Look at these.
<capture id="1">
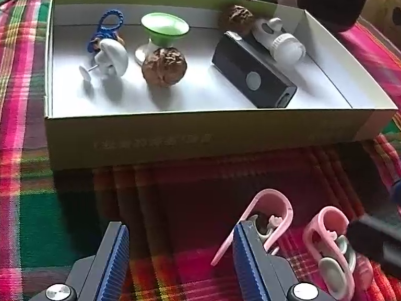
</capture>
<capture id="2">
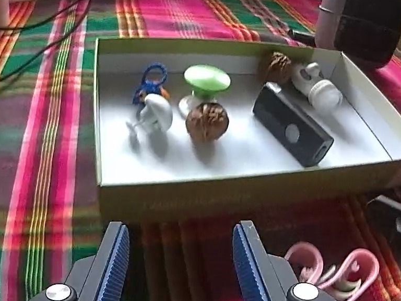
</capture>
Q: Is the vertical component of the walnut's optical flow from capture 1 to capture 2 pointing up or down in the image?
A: down
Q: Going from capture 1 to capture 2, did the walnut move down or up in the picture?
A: down
